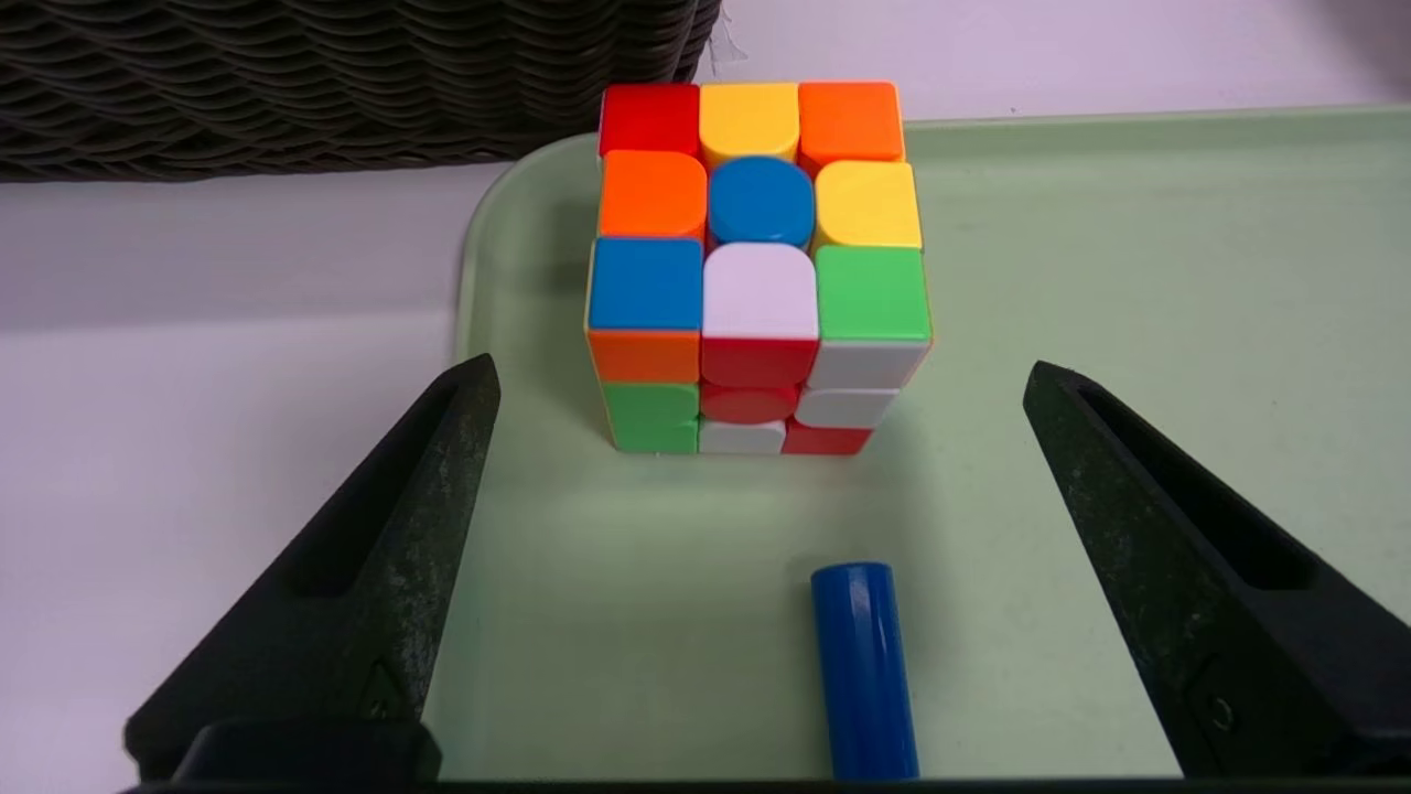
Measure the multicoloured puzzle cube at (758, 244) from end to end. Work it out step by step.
Real span: about 7.4 cm
Edge pixels: (758, 84), (758, 453)
Span in the image = 453 - 84 = 369 px
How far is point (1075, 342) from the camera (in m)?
0.18
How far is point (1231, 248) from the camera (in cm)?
19.0
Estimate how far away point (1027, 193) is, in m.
0.20
